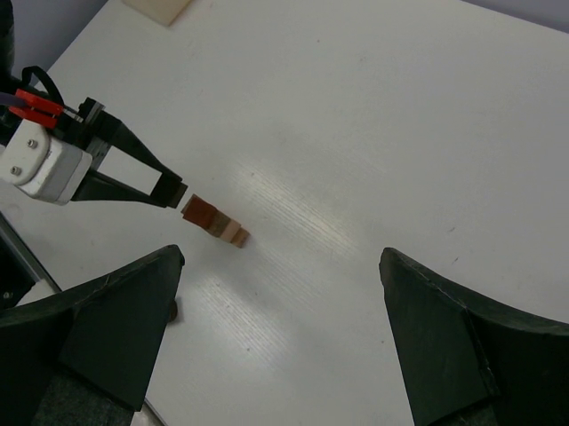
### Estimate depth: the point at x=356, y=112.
Approximately 19.1 in

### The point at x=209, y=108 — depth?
Approximately 22.1 in

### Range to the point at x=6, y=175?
Approximately 8.6 in

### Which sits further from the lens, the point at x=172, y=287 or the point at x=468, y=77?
The point at x=468, y=77

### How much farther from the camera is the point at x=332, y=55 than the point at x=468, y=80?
Approximately 2.8 in

